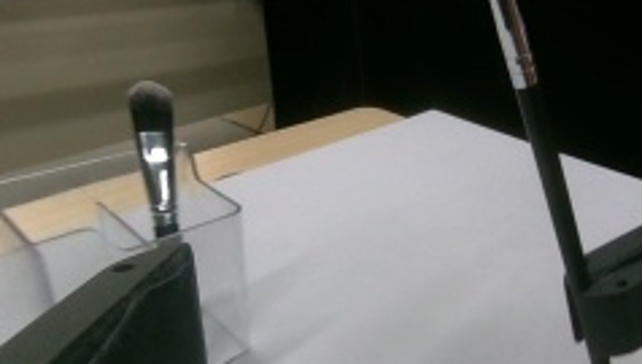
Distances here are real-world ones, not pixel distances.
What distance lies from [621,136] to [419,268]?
2.486 ft

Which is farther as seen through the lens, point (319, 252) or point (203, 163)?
point (203, 163)

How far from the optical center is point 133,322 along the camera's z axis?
0.076 metres

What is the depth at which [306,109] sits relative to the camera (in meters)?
1.535

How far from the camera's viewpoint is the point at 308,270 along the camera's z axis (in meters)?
0.381

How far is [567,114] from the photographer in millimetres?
1047

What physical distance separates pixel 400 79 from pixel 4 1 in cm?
85.7

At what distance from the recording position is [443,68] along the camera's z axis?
1.293 meters

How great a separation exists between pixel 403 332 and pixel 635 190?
292mm

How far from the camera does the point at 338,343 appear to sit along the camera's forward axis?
1.046 feet

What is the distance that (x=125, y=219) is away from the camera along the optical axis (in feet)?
0.989

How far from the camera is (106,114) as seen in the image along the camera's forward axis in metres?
1.602

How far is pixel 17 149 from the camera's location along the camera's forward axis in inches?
58.65

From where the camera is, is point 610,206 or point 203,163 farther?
point 203,163

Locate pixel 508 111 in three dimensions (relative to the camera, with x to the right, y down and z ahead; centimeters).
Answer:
(38.3, -14.4, 116.5)

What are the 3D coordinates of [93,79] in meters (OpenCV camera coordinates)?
(-0.542, -0.245, 1.555)

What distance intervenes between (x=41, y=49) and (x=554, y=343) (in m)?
1.418

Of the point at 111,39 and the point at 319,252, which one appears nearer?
the point at 319,252

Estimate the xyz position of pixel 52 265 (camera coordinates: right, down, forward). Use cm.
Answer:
(-9.6, 3.1, 22.9)

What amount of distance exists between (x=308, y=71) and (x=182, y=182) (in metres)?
1.221

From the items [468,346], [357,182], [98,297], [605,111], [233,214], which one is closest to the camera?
[98,297]

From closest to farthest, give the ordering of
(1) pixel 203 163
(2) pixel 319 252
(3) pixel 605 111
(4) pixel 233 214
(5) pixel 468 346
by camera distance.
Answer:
1. (4) pixel 233 214
2. (5) pixel 468 346
3. (2) pixel 319 252
4. (1) pixel 203 163
5. (3) pixel 605 111

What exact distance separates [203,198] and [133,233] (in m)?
0.042
